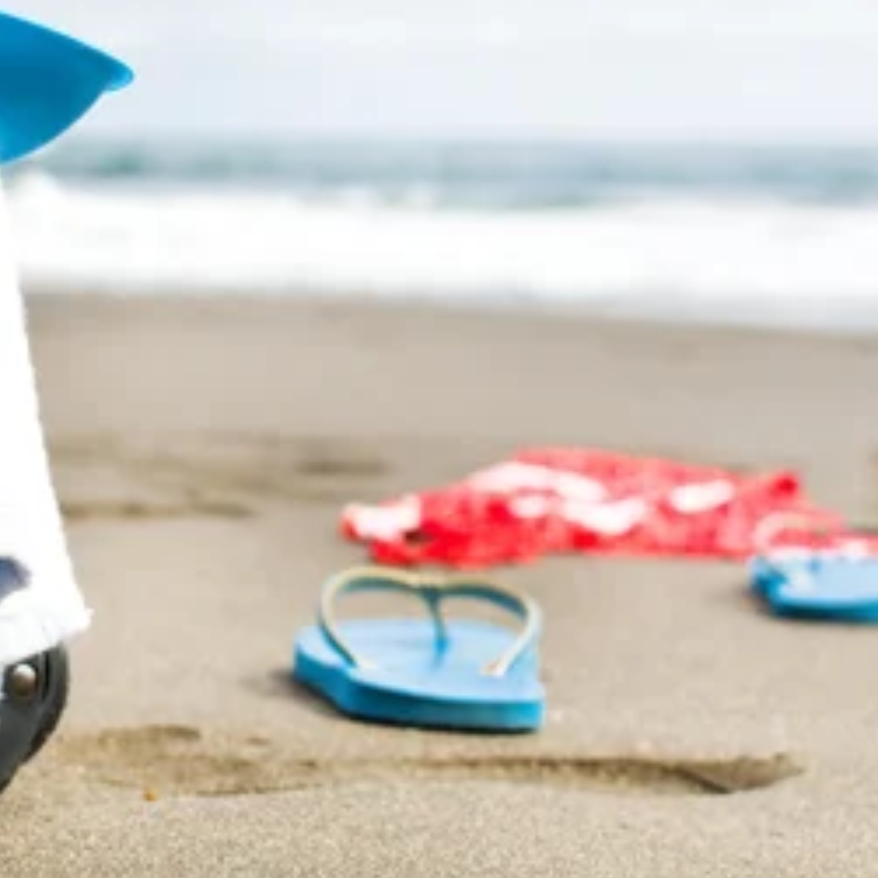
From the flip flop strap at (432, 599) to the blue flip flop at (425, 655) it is 0.02 m.
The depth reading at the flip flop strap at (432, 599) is 1.21 m.
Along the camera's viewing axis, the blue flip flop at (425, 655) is 1.21 m out.
